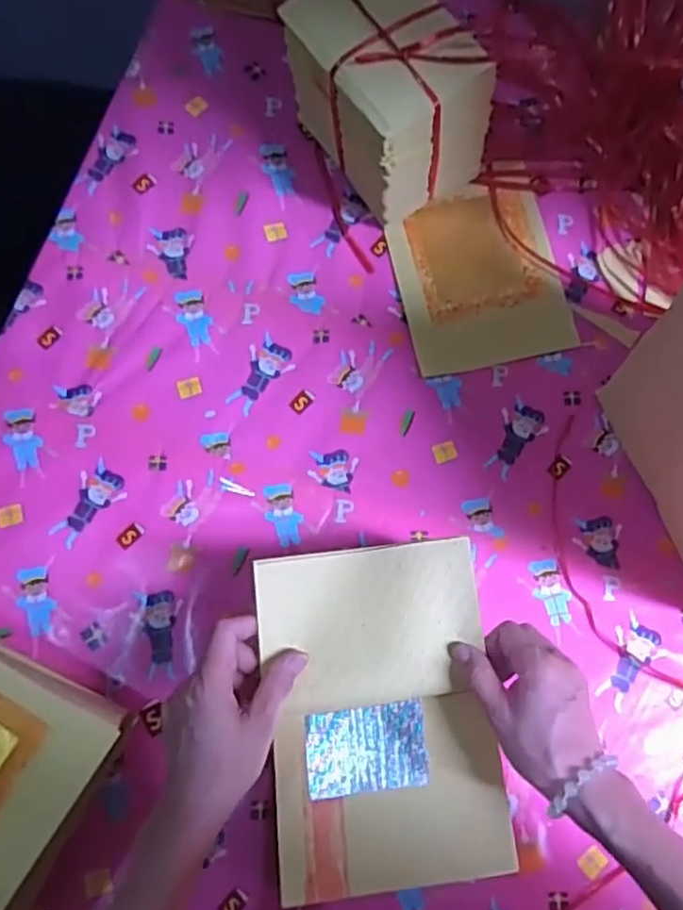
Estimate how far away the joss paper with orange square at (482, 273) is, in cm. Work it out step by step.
Edge pixels: (455, 196), (497, 366)
Actual size ≈ 17.3 cm
Size in pixels = √((497 - 455)² + (366 - 196)²) = 175 px
Focal length ≈ 680 px
Distance = focal length · actual size / size in pixels = 680 · 17.3 / 175 = 67.2 cm
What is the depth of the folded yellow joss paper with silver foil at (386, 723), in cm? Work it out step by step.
Edge pixels: (344, 549), (397, 892)
Actual size ≈ 24.6 cm
Size in pixels = √((397 - 344)² + (892 - 549)²) = 347 px
Distance = focal length · actual size / size in pixels = 680 · 24.6 / 347 = 48.2 cm
